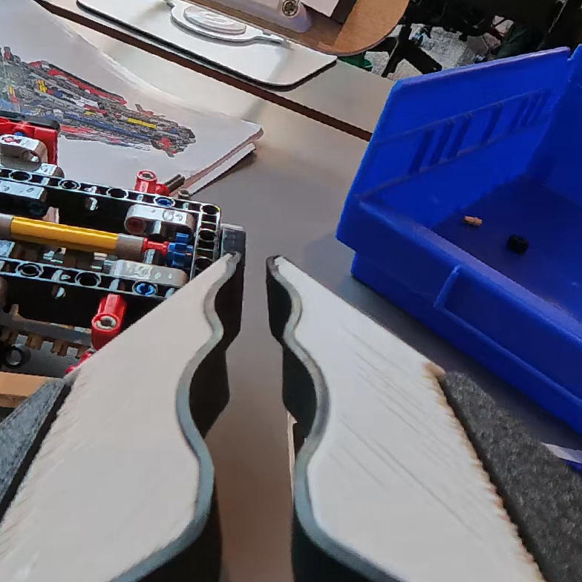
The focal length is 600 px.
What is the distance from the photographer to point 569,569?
0.068 metres

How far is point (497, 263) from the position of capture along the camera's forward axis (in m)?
0.386

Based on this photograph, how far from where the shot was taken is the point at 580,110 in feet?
1.554

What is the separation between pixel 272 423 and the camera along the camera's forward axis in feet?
0.771

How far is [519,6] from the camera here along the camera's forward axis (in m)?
1.631

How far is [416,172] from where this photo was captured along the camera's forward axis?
336 mm

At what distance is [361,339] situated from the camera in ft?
0.348

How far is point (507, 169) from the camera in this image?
468 mm

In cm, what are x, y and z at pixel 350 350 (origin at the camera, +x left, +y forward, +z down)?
(-1.0, 10.3, 1.1)

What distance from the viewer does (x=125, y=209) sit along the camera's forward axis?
201 mm
